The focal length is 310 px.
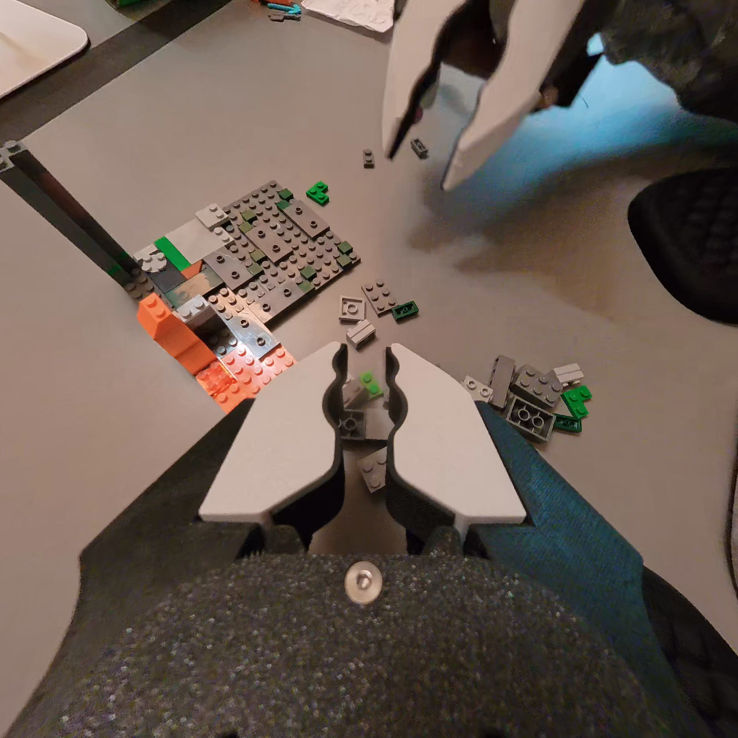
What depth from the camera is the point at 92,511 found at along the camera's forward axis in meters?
0.152

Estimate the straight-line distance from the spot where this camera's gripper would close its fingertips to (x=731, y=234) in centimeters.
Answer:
27.6

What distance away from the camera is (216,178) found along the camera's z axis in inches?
9.23

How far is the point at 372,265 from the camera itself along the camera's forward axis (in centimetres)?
21.4

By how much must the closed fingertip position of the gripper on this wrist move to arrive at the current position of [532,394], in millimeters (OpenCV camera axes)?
(94, 24, 32)

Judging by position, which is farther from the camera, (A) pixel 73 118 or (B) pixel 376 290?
(A) pixel 73 118

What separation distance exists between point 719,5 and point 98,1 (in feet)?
1.700

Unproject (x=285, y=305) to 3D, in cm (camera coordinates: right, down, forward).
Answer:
(-5.2, -3.9, 19.2)

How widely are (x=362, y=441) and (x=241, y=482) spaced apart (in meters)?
0.106

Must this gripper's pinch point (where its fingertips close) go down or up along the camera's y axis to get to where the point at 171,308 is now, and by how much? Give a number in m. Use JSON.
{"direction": "up", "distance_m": 0.027}

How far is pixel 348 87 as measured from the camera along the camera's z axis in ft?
0.926

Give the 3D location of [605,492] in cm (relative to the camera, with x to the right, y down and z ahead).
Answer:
(12.9, 6.7, 16.8)

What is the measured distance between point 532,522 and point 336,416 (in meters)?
0.064

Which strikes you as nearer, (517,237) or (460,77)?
(517,237)

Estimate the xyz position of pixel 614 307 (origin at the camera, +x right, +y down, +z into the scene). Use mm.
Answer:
(167, -42, 212)

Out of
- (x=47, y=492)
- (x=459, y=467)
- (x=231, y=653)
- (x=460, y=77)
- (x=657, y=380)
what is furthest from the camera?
(x=460, y=77)

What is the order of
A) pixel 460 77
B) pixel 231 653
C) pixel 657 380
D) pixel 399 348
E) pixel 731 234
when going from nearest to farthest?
1. pixel 231 653
2. pixel 399 348
3. pixel 657 380
4. pixel 731 234
5. pixel 460 77

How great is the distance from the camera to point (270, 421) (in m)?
0.085

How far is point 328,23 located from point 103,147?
10.17 inches

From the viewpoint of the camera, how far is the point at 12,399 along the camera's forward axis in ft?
0.555

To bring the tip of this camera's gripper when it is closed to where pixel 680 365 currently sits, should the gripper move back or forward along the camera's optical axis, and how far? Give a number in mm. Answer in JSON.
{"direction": "forward", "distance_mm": 54}

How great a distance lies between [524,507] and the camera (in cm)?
6.5

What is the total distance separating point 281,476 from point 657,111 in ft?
1.492

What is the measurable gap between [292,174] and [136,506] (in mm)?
252

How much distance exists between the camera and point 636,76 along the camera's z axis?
1.024 feet

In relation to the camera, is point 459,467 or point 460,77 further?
point 460,77

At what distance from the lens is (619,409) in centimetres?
18.5
